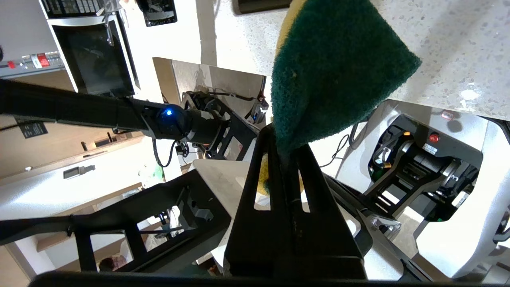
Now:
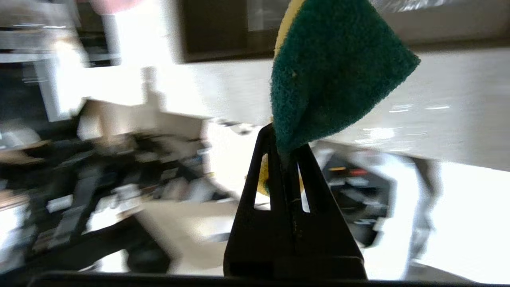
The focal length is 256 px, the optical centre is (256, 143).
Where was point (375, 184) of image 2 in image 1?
[457, 153]
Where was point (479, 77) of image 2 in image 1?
out of view
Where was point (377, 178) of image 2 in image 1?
[462, 145]
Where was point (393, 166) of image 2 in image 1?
[485, 133]
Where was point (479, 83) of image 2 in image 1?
out of view
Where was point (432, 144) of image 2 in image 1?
out of view
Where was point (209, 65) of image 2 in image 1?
[264, 13]
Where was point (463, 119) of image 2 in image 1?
out of view
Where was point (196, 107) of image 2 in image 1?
[250, 63]
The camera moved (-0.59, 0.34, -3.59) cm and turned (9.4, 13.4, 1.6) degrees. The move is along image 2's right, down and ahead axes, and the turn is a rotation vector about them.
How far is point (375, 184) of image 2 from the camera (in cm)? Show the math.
Match in image 1: (457, 153)
Lens distortion: small
Without the rotation = (457, 153) rotated by (-9.4, -13.4, -1.6) degrees = (377, 187)
Parallax in y = 187 − 184 = 3 px, too small to triangulate
Estimated depth ≈ 91.8 cm
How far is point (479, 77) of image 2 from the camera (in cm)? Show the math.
Match in image 1: out of view, so can't triangulate
Estimated depth ≈ 21.1 cm
